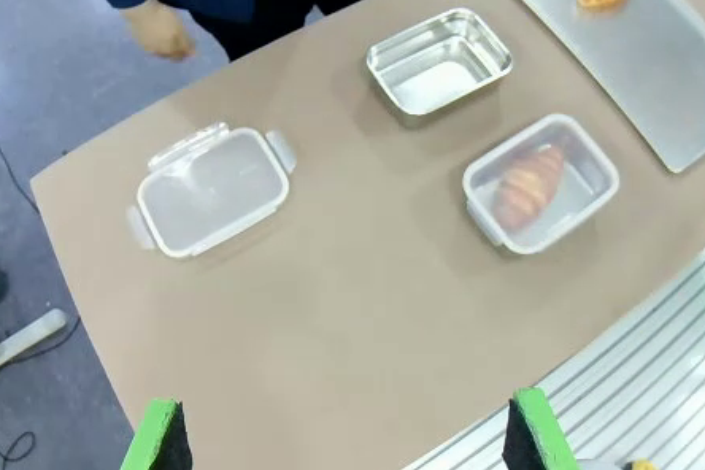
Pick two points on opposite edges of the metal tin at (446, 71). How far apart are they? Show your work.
Physical size ≈ 12.1 cm
Opposite edges: (418, 26), (462, 98)
Apparent size = sqrt((462 - 418)^2 + (98 - 26)^2) = 84 px
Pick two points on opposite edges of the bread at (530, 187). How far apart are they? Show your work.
Physical size ≈ 7.0 cm
Opposite edges: (508, 168), (549, 204)
Apparent size = sqrt((549 - 508)^2 + (204 - 168)^2) = 55 px
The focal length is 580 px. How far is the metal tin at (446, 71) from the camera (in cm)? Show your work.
Depth = focal length * physical size / apparent size = 580 * 12.1 / 84 = 83.5 cm
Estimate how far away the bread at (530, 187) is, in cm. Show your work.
Depth = focal length * physical size / apparent size = 580 * 7.0 / 55 = 73.8 cm
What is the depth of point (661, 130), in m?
0.77
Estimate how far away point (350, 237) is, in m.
0.72
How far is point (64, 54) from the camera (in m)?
1.88
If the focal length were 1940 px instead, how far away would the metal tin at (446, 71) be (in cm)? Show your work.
Depth = focal length * physical size / apparent size = 1940 * 12.1 / 84 = 279.5 cm
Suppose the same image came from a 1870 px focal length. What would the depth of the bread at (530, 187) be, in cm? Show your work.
Depth = focal length * physical size / apparent size = 1870 * 7.0 / 55 = 238.0 cm
